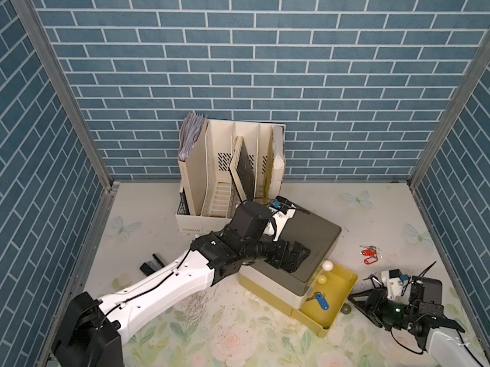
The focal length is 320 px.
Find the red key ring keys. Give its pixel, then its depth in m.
(371, 251), 1.046 m
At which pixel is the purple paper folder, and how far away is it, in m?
(192, 125), 0.965 m
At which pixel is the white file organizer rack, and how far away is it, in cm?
(230, 164), 99.3 cm
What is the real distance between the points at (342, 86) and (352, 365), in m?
0.786
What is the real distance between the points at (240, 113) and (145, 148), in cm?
37.2
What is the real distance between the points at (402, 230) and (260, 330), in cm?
59.9
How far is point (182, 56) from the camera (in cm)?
90.4
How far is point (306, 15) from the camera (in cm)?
82.2
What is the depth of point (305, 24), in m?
0.838
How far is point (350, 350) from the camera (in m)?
0.848
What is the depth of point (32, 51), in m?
0.849
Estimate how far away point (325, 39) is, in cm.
86.8
